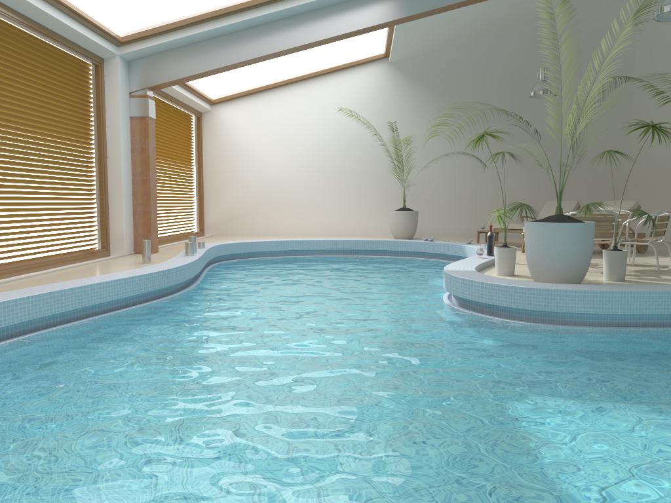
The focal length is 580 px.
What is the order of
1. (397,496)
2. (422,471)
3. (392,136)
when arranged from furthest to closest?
1. (392,136)
2. (422,471)
3. (397,496)

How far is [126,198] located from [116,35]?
241cm

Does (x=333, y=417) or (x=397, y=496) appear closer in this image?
(x=397, y=496)

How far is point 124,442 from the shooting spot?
266cm

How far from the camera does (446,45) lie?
44.3 ft

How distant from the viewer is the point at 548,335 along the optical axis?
481cm

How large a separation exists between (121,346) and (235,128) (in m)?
10.4

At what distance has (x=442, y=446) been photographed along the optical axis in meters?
2.62

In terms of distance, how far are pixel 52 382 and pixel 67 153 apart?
5.53 meters

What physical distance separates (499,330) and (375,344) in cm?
120

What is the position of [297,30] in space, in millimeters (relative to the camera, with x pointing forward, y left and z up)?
(8994, 583, 3423)

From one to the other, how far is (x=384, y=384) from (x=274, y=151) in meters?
11.2

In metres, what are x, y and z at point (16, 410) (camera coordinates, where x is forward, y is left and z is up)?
(3.07, 1.69, -0.84)

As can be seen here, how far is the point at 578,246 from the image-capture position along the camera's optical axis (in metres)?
5.49

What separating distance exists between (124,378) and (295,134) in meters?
11.0

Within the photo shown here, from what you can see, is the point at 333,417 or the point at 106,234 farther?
the point at 106,234

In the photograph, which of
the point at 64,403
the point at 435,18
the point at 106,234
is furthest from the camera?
the point at 435,18

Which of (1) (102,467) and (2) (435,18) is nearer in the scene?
(1) (102,467)

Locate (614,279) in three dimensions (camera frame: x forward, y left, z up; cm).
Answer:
(617, -297, -30)

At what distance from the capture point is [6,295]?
4.74m

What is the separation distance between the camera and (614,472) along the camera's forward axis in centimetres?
236

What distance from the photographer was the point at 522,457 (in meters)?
2.50

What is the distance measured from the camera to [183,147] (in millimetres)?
13366
